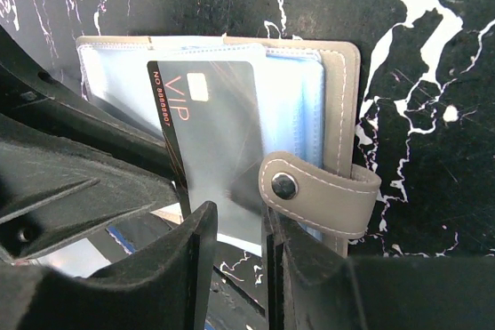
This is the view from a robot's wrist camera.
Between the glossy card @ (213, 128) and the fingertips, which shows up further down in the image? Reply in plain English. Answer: In the image, the fingertips appear further down.
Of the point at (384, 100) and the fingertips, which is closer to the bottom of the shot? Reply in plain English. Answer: The fingertips are nearer the bottom of the shot than the point at (384, 100).
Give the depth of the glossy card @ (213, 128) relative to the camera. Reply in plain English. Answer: About 146 millimetres from the camera.
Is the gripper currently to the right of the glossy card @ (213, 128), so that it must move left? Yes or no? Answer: yes
